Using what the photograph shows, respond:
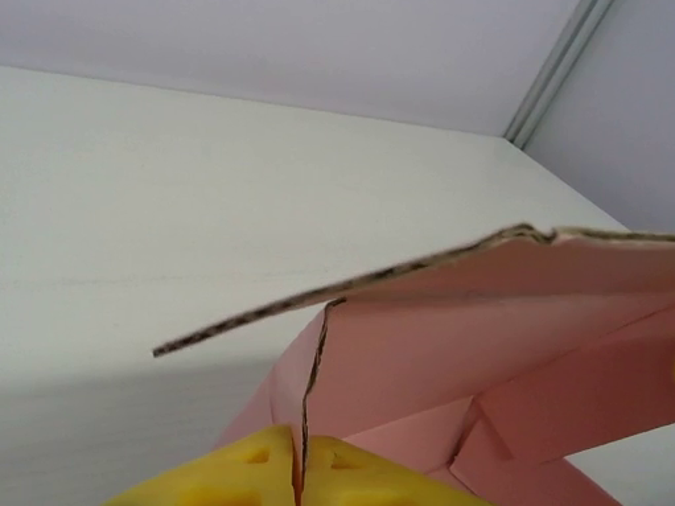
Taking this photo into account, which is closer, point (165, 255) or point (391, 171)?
point (165, 255)

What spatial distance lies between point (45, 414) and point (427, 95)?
60.8 cm

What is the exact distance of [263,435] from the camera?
86 millimetres

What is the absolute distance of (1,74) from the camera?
1.288 feet

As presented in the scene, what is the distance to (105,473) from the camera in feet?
0.60

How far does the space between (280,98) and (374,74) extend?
0.399ft

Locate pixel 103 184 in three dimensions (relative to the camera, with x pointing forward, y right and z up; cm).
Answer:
(32.7, -15.2, 4.5)

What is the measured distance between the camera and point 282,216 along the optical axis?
37.5cm

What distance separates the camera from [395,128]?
0.63m

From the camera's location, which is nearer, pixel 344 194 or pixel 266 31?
pixel 344 194

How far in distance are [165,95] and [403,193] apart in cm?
23.7

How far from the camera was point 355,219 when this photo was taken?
0.41m

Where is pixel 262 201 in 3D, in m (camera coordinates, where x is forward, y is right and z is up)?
(0.382, -0.056, 0.038)

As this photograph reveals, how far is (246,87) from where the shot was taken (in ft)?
1.84

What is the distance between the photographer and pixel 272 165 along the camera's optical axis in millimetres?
435

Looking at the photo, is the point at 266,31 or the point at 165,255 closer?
the point at 165,255

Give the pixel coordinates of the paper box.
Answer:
(518,348)

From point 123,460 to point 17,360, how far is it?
6.5cm
